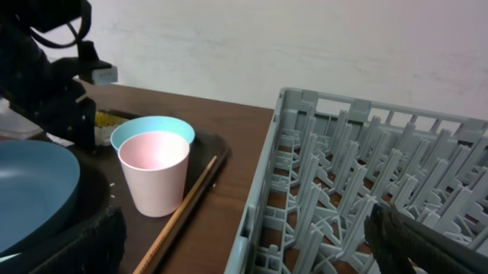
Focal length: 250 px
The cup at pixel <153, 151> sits 24 cm from the gripper's fingertips.
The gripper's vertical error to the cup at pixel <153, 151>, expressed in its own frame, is 7 cm down.
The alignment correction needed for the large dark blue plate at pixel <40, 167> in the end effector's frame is 27 cm to the left and 10 cm down.
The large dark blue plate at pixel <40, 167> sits 35 cm from the gripper's fingertips.
